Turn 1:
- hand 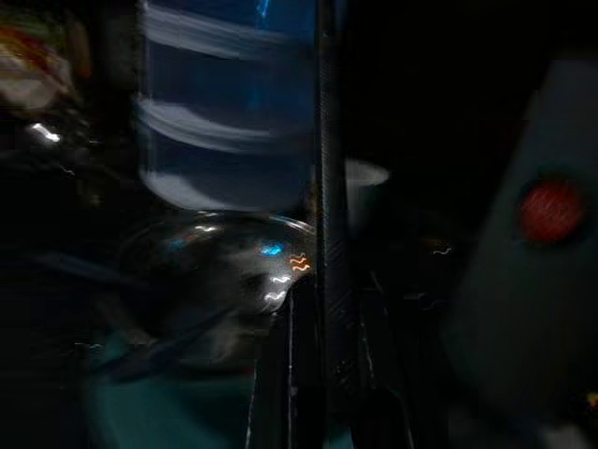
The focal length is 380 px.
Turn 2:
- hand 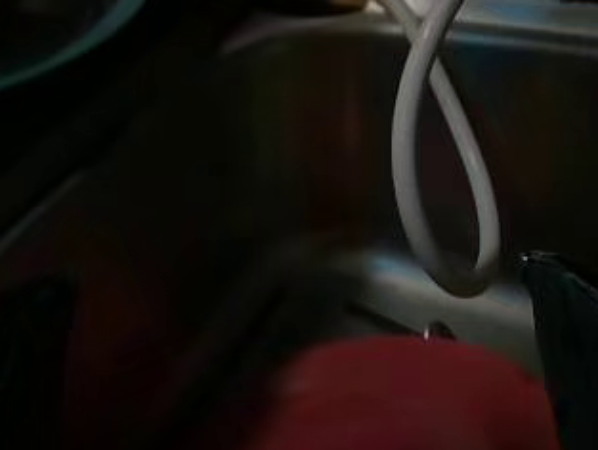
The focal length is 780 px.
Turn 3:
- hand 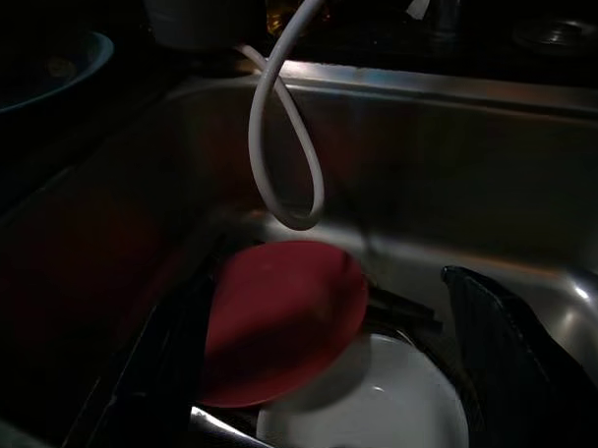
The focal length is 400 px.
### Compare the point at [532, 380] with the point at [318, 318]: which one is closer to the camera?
point at [532, 380]

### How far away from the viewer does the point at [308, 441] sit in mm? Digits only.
295

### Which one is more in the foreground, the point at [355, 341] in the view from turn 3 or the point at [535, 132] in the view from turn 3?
point at [535, 132] in the view from turn 3

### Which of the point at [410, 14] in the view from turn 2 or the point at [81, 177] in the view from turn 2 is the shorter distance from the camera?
point at [81, 177] in the view from turn 2

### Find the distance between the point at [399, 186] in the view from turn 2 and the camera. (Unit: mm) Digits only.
319

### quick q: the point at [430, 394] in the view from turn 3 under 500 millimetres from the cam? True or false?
True.

